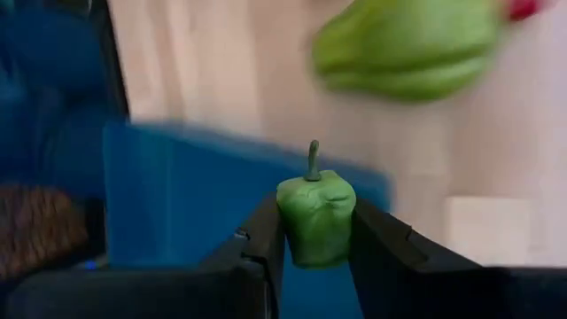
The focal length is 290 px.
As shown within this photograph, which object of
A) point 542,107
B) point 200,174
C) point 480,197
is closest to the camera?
point 542,107

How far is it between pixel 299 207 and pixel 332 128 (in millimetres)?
155

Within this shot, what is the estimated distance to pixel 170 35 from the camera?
1.002ft

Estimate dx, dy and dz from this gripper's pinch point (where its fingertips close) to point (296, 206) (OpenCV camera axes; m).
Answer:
(-0.006, -0.004, -0.019)

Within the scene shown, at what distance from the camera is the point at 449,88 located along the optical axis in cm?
14.2

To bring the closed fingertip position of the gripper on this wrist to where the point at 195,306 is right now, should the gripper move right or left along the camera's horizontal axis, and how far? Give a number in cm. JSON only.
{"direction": "left", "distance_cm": 2.1}

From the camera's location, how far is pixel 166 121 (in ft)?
1.10

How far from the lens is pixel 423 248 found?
0.07m

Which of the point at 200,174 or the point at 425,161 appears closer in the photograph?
the point at 425,161

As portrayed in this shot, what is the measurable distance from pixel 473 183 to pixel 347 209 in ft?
0.48

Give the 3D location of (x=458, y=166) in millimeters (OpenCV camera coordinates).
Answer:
(119, 4, 194)

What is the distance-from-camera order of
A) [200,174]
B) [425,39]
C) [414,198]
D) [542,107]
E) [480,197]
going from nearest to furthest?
[425,39] < [542,107] < [480,197] < [414,198] < [200,174]

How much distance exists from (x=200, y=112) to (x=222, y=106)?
0.106 ft

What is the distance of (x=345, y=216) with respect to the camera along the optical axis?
0.09 m

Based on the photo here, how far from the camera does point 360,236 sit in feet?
0.27

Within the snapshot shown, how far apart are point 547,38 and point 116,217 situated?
0.36 metres

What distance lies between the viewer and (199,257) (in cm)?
34.4

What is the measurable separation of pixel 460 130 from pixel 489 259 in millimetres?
90

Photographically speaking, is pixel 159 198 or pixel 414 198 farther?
pixel 159 198

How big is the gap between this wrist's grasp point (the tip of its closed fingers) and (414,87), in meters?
0.09

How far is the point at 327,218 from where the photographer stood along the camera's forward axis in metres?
0.09

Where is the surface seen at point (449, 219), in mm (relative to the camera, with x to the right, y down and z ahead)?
(118, 42, 202)

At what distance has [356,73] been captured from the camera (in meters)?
0.17

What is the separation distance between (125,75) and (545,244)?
428 millimetres

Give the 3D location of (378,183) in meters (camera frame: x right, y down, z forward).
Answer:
(0.074, 0.018, 0.223)

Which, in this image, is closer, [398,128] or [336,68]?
[336,68]

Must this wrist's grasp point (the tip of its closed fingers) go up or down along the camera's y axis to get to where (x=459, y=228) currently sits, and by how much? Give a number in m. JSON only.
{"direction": "down", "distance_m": 0.029}
